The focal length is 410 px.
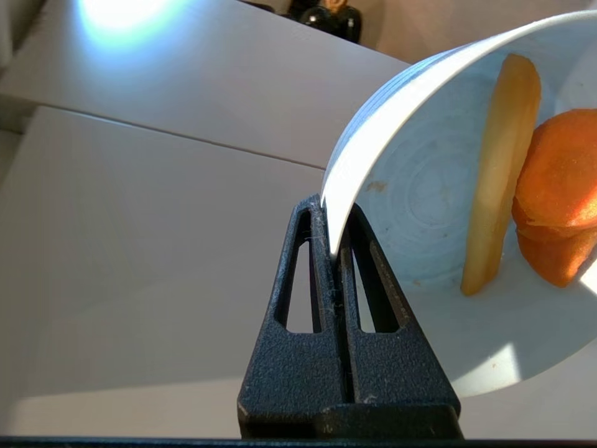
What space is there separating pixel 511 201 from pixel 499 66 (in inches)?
2.17

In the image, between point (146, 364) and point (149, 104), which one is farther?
point (149, 104)

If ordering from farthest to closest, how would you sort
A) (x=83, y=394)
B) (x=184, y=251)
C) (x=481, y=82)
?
(x=184, y=251) > (x=83, y=394) > (x=481, y=82)

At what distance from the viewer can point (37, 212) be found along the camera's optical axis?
30.5 cm

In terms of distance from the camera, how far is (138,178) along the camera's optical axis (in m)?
0.363

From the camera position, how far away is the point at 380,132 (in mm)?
111

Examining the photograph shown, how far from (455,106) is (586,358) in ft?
1.385

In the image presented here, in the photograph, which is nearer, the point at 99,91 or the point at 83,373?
the point at 83,373

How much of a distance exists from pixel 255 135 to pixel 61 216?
0.224 metres

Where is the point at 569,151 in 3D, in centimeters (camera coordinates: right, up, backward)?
(10.9, 2.9, -16.4)

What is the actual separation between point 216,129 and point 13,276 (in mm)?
248

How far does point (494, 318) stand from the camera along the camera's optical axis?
0.196 metres

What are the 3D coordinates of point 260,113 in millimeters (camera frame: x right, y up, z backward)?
(-47, 133, -491)

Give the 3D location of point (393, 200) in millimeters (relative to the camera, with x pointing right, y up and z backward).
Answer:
(41, 10, -178)

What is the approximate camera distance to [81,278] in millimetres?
287

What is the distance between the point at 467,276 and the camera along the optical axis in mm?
197

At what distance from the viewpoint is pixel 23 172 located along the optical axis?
1.055ft

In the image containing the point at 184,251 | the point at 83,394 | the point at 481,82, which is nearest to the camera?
the point at 481,82

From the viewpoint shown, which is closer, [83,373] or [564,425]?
[83,373]

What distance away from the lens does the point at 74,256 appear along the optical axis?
29.5cm

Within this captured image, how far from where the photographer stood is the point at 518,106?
14.4 cm

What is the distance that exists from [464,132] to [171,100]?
14.31 inches

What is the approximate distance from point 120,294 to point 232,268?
3.49 inches
